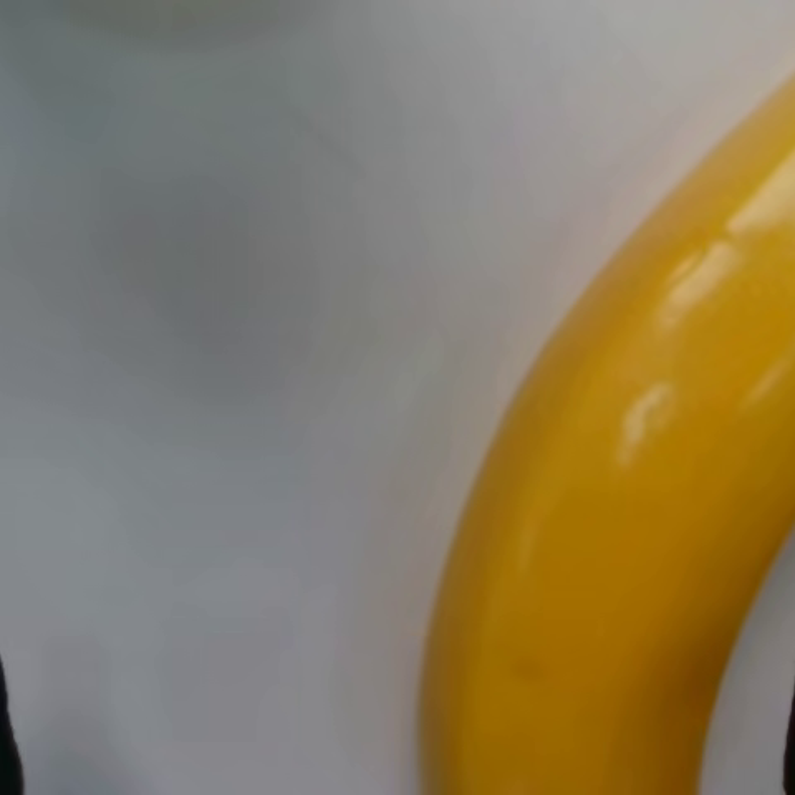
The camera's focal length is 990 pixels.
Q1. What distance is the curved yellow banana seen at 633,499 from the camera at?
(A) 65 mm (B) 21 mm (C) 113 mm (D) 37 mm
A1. C

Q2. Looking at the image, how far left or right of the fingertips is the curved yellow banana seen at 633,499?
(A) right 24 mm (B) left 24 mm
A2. A

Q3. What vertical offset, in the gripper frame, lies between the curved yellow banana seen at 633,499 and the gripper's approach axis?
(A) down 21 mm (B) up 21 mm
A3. B

